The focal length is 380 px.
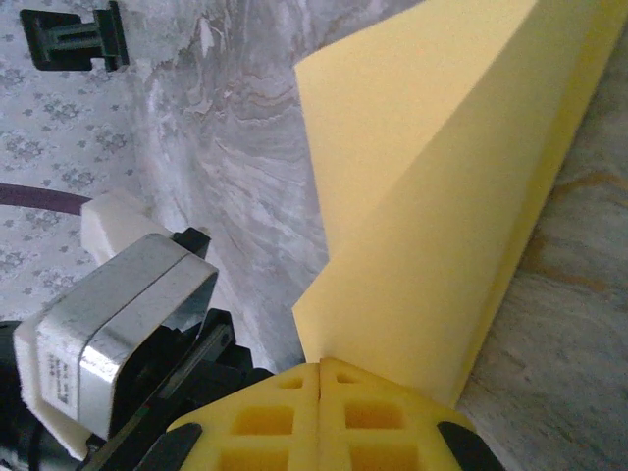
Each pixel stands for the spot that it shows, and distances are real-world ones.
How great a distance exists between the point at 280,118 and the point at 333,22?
0.046m

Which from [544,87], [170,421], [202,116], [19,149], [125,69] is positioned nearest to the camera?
[544,87]

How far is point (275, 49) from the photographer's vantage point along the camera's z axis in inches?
5.36

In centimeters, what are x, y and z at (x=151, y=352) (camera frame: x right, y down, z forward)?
(-5.0, 3.6, 11.6)

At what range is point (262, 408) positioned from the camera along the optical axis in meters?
0.071

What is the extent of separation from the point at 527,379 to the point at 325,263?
0.076m

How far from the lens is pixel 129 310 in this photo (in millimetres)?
90

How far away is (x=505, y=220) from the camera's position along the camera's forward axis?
0.213 feet

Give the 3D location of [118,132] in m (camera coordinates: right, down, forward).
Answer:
(-0.349, -0.183, 0.674)

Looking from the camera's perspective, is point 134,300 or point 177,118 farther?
point 177,118

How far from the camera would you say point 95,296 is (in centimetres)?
9.0

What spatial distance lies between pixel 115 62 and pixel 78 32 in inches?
2.15

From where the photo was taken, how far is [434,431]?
0.197 ft

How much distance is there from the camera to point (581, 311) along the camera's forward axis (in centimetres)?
6.3

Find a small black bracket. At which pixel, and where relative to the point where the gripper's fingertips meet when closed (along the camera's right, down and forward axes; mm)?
(74, 34), offset (-296, -281, 370)

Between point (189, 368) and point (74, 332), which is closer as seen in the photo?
point (74, 332)

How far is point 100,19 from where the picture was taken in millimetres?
444

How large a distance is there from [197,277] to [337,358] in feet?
0.145
